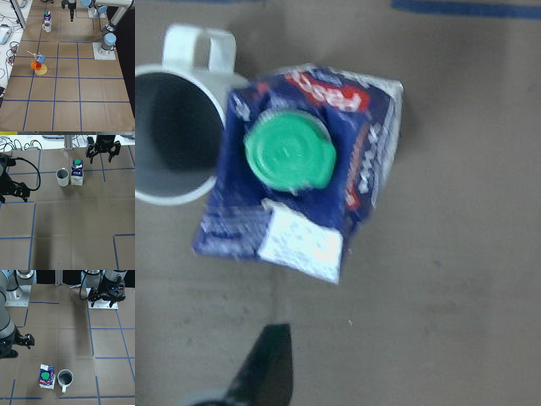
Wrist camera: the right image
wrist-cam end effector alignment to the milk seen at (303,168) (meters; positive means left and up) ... +0.06, +0.05
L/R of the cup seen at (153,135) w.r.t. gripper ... left
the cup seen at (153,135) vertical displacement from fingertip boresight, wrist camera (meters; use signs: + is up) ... +0.06
